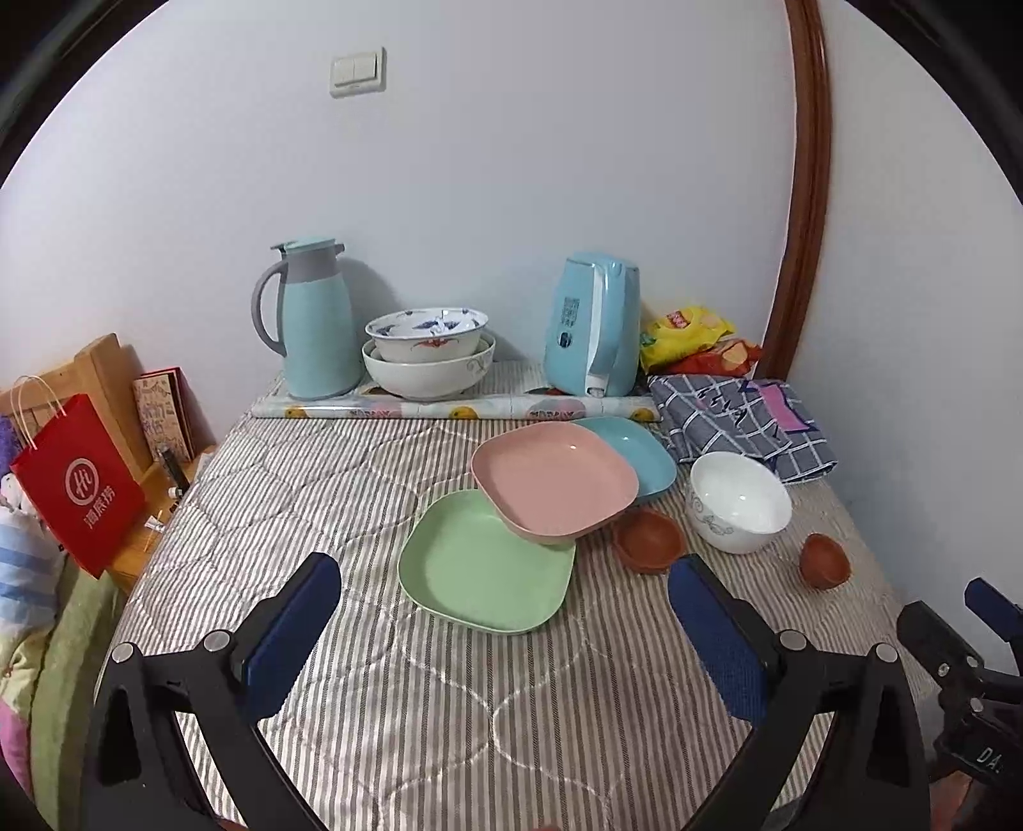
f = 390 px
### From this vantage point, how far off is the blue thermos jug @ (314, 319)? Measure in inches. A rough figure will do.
~19 inches

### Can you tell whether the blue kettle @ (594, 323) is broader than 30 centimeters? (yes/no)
no

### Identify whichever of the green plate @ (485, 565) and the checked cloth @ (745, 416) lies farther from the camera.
the checked cloth

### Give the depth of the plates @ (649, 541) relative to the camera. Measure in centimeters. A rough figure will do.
~35 centimeters

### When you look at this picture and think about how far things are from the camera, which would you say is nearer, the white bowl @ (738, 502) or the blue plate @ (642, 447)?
the white bowl

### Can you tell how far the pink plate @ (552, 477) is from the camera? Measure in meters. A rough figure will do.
~0.39 meters

